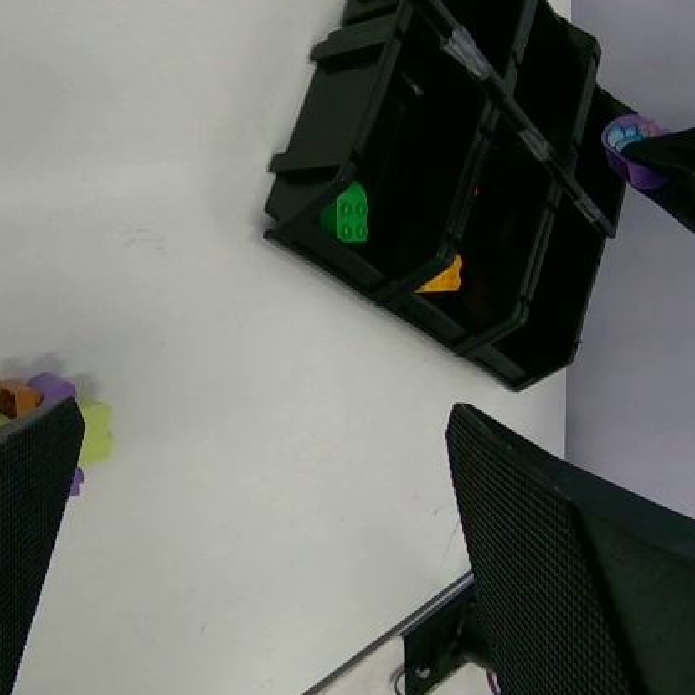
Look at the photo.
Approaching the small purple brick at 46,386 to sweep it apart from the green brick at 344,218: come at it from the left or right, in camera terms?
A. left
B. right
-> B
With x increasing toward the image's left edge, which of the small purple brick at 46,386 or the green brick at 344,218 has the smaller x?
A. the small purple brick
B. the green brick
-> B
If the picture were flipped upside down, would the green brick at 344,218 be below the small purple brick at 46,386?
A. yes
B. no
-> A
